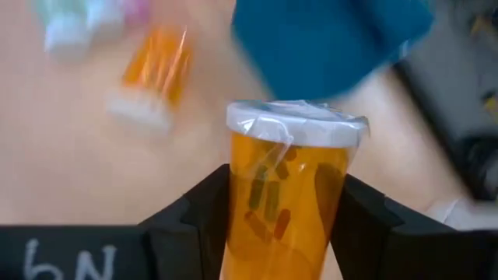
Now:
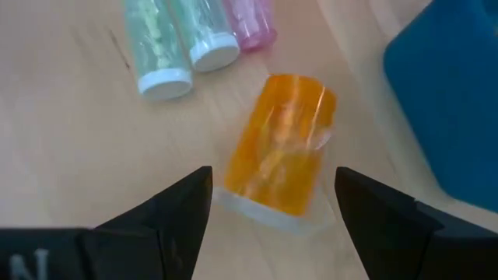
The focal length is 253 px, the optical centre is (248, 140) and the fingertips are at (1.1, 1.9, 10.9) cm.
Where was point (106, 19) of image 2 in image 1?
out of view
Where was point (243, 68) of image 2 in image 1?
[126, 40]
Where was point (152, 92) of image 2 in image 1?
[55, 49]
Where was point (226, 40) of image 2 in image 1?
[112, 14]
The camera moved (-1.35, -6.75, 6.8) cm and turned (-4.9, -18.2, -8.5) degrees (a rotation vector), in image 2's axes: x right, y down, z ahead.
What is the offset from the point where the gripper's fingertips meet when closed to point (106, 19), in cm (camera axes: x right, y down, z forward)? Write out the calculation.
Same point in image 1: out of view, so can't triangulate
Depth by eye ≈ 14.3 cm
Right of the camera ≈ -8.2 cm
Down from the camera ≈ -6.9 cm
Offset = (right, down, depth) - fingertips = (-8.2, -6.9, 14.3) - (1.1, 1.9, 10.9) = (-9.3, -8.8, 3.4) cm
Would the fingertips close on that exact spot? no
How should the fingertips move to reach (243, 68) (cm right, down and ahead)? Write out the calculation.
Same point in image 1: (126, 40)
Lens distortion: small
With the camera's turn undone = (126, 40) rotated by (4.9, 18.2, 8.5) degrees = (228, 13)
Parallax in y = 13 - 68 = -55 px
Pixels from centre = 13 - 140 = -127 px
Depth = (focal length · move down - pixels from centre · move ahead) / parallax = (253 · (-6.75) - (-127) · 6.8) / (-55) = (-1707.75 - (-863.6)) / (-55) = -844.15 / (-55) = 15.3 cm
Right of the camera = (x - centre x) · depth / focal length = (243 - 248) · 15.3 / 253 = -0.3 cm
Down from the camera = (y - centre y) · depth / focal length = (68 - 140) · 15.3 / 253 = -4.4 cm
Offset = (right, down, depth) - fingertips = (-0.3, -4.4, 15.3) - (1.1, 1.9, 10.9) = (-1.4, -6.3, 4.4) cm
Would the fingertips close on that exact spot? no
